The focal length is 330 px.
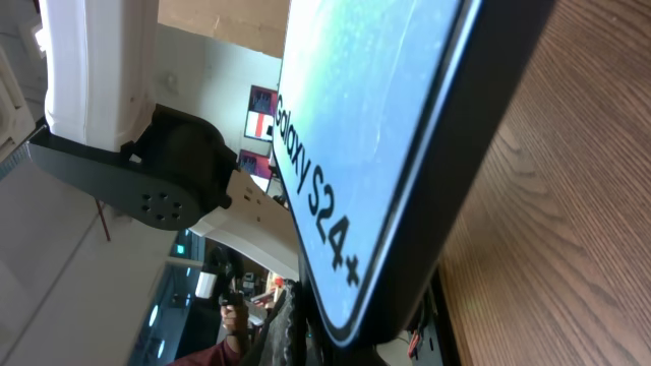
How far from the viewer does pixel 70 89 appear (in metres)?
0.214

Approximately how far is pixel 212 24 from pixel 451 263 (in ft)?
2.287

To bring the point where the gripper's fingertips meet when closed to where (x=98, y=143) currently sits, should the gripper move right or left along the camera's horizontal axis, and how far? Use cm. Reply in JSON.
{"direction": "left", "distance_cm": 16.2}

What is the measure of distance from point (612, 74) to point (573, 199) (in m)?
0.116

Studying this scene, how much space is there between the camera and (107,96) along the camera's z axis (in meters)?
0.217

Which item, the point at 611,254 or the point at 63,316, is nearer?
the point at 611,254

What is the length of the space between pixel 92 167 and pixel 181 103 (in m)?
3.725

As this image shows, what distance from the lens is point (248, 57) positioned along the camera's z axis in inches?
134.23

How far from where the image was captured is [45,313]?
2.870m

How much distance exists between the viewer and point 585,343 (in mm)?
263

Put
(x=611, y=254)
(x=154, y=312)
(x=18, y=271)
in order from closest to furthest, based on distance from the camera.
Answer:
(x=611, y=254)
(x=18, y=271)
(x=154, y=312)

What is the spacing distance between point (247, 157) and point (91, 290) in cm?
204.3

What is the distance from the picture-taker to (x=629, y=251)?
24.8 centimetres

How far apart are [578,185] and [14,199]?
372.3 cm

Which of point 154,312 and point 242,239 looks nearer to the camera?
point 242,239

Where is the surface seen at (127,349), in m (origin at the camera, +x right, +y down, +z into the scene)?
(-1.833, 1.579, 3.075)

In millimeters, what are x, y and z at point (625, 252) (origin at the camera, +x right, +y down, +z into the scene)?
(231, 54, 250)

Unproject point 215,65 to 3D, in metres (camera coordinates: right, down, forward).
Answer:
(-1.125, -1.214, 3.447)

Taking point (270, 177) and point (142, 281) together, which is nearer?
point (270, 177)

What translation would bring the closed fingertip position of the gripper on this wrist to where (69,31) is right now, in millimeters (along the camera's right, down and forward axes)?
(-149, -123, 98)

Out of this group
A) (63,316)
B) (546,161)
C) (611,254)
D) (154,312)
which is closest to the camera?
(611,254)

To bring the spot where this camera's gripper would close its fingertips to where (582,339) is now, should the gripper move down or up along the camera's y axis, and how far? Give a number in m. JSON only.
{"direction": "down", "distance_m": 0.093}

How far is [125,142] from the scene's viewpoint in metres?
0.243

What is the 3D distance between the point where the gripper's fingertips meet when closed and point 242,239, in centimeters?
23.1

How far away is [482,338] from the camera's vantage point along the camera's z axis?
367 millimetres

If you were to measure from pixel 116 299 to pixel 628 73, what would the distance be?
3955 millimetres

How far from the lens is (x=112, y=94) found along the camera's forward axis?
21.7 centimetres
